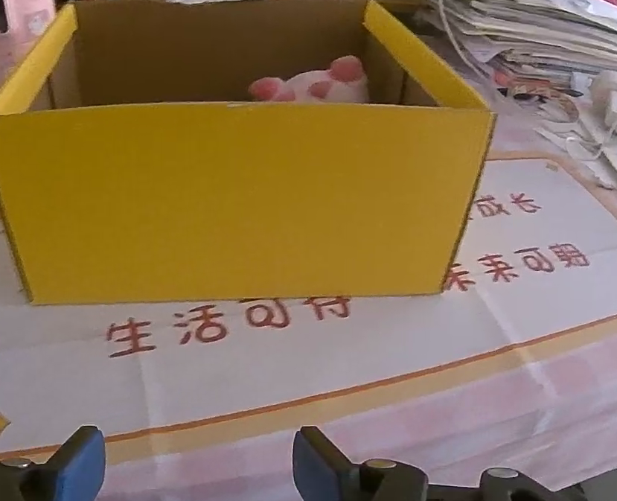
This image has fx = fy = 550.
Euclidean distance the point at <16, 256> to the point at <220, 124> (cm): 13.0
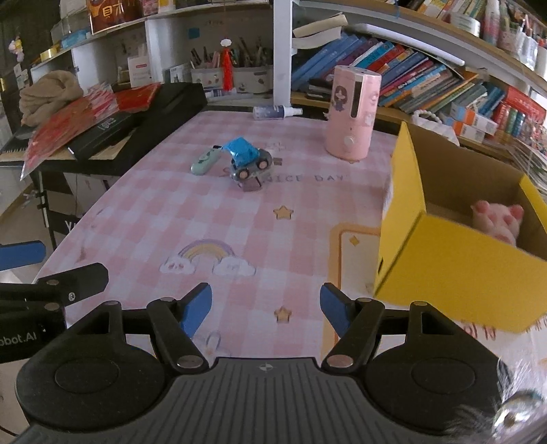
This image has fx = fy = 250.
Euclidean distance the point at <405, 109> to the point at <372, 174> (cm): 35.7
